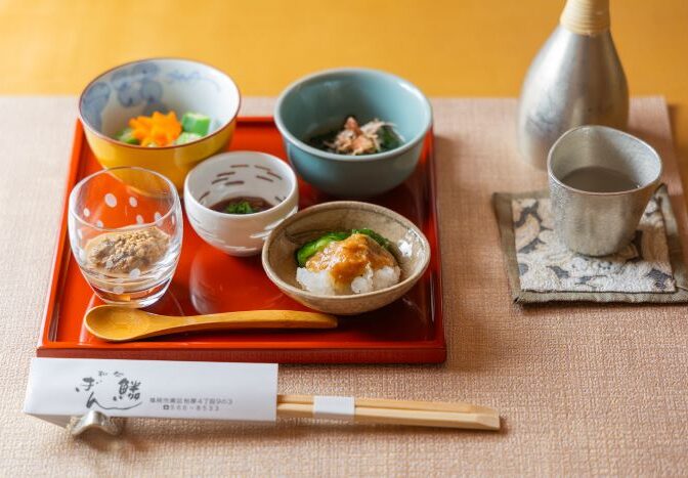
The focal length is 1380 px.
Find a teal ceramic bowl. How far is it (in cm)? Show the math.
Pixel: (330, 116)
Opposite edges: (274, 120), (426, 132)
Size in the image = √((426 − 274)² + (132 − 120)²) = 152 px
Real size ≈ 9.5 cm
Distance from the camera = focal length × real size ÷ size in the image = 1380 × 9.5 ÷ 152 = 86.2 cm
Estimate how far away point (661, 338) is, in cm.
77.2
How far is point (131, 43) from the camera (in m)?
1.022
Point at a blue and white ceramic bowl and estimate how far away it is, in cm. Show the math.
Pixel: (161, 97)
Opposite edges: (81, 120), (239, 103)
Size in the image = √((239 − 81)² + (120 − 103)²) = 159 px
Real size ≈ 10.0 cm
Distance from the camera = focal length × real size ÷ size in the image = 1380 × 10.0 ÷ 159 = 86.8 cm
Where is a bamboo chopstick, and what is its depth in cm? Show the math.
Pixel: (400, 411)
Opposite edges: (277, 403), (499, 418)
Size in the image = √((499 − 277)² + (418 − 403)²) = 223 px
Real size ≈ 11.5 cm
Distance from the camera = focal length × real size ÷ size in the image = 1380 × 11.5 ÷ 223 = 71.2 cm
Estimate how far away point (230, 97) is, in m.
0.869
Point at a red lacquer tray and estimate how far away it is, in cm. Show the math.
Pixel: (255, 290)
Opposite edges: (49, 293), (439, 287)
Size in the image = √((439 − 49)² + (293 − 287)²) = 390 px
Real size ≈ 21.9 cm
Distance from the camera = focal length × real size ÷ size in the image = 1380 × 21.9 ÷ 390 = 77.5 cm
